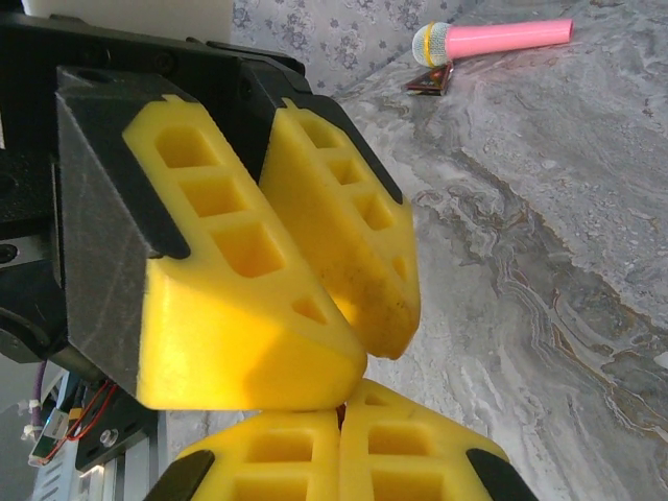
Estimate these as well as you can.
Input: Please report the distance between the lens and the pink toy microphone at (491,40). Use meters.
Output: Approximately 0.459 meters.
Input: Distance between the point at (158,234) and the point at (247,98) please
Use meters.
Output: Approximately 0.058 meters.
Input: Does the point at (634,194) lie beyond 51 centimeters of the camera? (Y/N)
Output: N.
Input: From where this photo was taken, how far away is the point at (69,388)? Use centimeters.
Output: Approximately 40.5 centimeters.
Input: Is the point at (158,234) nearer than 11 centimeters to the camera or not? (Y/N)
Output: Y.
